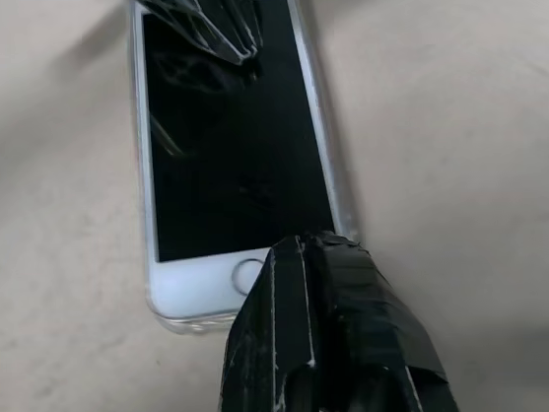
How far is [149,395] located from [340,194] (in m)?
0.073

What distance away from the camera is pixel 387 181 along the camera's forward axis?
10.7cm

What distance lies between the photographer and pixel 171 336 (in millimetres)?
102

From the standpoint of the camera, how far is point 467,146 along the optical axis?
106 mm

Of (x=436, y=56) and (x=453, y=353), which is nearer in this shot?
(x=453, y=353)

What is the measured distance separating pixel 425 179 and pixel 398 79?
32 millimetres

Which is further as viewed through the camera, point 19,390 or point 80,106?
point 80,106

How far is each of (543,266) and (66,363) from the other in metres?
0.127

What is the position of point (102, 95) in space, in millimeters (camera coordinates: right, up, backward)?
(-56, 37, -127)

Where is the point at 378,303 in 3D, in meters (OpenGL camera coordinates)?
(0.017, -0.016, -0.064)

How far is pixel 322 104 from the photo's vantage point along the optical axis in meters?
0.114

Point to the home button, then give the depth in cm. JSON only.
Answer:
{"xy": [245, 276], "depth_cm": 9.7}

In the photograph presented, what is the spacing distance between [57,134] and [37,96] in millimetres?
18

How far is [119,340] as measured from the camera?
10.4 centimetres

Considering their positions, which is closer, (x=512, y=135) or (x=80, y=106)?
(x=512, y=135)

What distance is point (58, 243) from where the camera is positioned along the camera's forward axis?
11.5cm

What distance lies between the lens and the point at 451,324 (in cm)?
9.4

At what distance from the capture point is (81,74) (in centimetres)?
13.1
